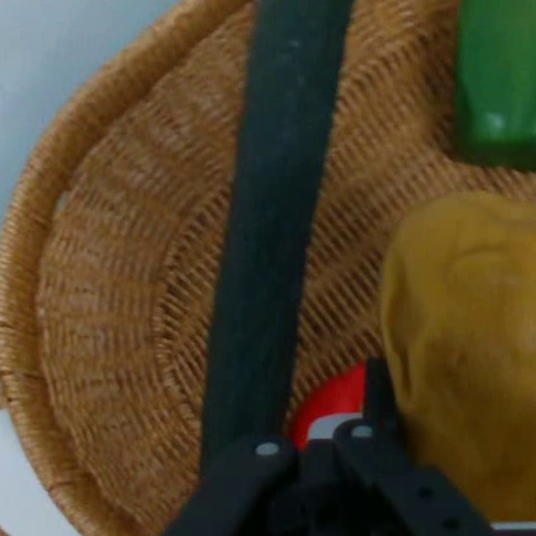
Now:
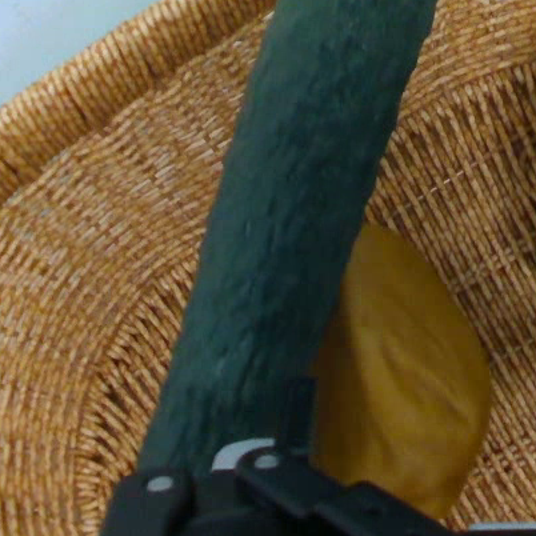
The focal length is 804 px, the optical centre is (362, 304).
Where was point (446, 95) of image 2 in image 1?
[373, 50]
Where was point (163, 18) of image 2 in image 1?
[183, 12]
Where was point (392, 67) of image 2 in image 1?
[338, 17]
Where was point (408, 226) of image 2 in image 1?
[362, 142]
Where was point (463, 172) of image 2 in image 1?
[394, 101]
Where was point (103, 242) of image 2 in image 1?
[149, 183]
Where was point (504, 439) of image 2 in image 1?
hidden
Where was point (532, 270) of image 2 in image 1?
[451, 158]
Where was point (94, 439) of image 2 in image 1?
[162, 322]
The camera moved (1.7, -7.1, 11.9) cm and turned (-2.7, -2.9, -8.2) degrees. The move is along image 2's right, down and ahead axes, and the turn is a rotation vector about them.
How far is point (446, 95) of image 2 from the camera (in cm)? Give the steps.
Same point in image 1: (373, 50)
Lens distortion: small
Corrected for the turn = (373, 50) rotated by (2.7, 2.9, 8.2) degrees = (454, 14)
Disparity in y = 14 - 95 = -81 px
Pixels from centre = 14 - 304 = -290 px
Depth = (focal length × move down - pixels from centre × move ahead) / disparity = (804 × (-7.1) - (-290) × 11.9) / (-81) = (-5708.4 - (-3451)) / (-81) = -2257.4 / (-81) = 27.9 cm
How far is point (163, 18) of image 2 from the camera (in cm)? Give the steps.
Same point in image 1: (183, 12)
Lens distortion: small
Corrected for the turn = (183, 12) rotated by (2.7, 2.9, 8.2) degrees = (269, -49)
Disparity in x = 269 - 163 = 106 px
Pixels from centre = 269 - 362 = -93 px
Depth = (focal length × move right - pixels from centre × move ahead) / disparity = (804 × 1.7 - (-93) × 11.9) / 106 = (1366.8 - (-1106.7)) / 106 = 2473.5 / 106 = 23.3 cm
